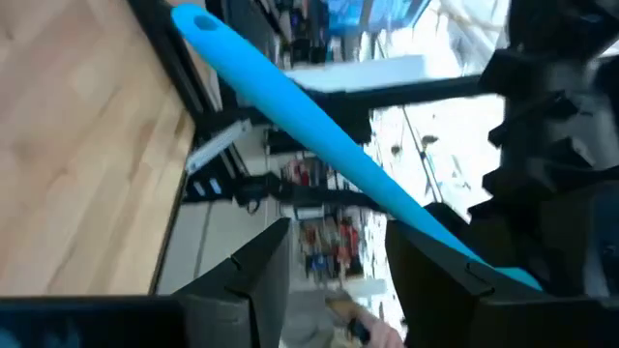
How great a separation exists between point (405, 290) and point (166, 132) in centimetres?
49.5

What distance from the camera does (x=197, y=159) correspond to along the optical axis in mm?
563

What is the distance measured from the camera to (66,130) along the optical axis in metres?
0.305

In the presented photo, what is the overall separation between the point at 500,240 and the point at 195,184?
2.223ft

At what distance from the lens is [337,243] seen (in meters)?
4.526

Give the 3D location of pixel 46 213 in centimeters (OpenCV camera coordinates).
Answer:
(-23.6, 3.2, 27.5)

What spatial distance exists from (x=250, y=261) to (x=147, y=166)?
1.383 ft

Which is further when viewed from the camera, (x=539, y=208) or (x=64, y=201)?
(x=64, y=201)

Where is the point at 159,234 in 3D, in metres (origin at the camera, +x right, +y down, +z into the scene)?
(-0.218, 0.082, 0.444)

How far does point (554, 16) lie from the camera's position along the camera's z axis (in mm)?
209

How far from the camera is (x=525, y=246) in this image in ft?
0.460

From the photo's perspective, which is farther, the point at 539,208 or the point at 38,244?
the point at 38,244

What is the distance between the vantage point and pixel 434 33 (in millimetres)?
3869

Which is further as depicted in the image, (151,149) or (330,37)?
(330,37)

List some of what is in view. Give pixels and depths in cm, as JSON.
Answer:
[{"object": "teal utensil", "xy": [319, 135], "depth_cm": 8.9}]

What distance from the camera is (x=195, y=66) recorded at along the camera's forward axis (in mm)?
586

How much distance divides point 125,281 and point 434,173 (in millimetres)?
4065

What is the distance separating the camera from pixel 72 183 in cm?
30.6
